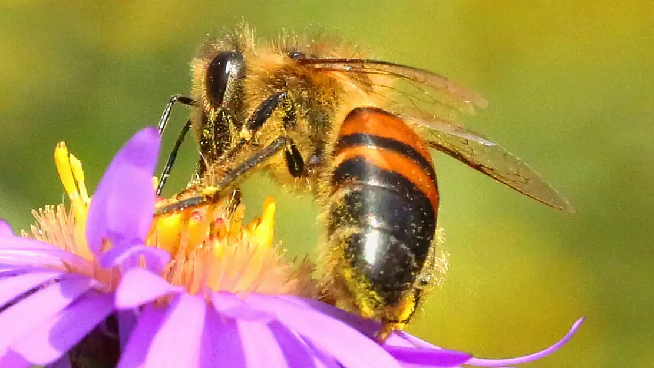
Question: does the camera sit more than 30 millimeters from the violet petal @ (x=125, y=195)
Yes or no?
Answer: yes

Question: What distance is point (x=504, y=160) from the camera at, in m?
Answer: 0.053 meters

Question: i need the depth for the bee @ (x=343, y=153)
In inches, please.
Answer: 1.9 inches

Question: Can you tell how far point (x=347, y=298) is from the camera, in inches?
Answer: 1.8 inches

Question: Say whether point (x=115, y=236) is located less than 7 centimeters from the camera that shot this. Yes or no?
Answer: yes

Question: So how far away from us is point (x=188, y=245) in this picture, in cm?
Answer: 4.9 centimeters

